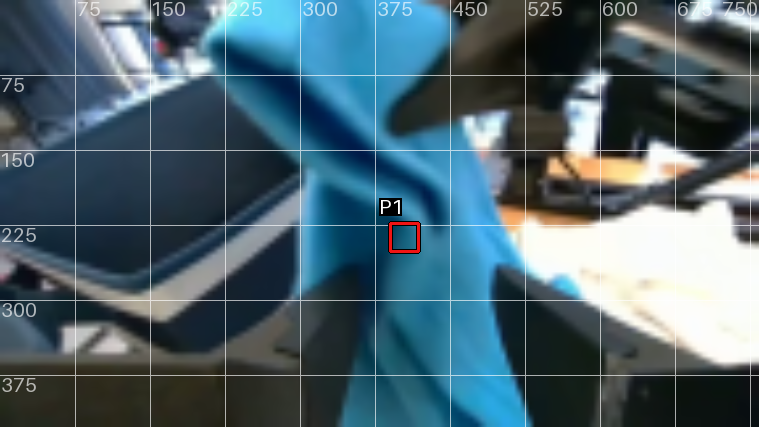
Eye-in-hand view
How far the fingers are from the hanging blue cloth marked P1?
0.016 metres
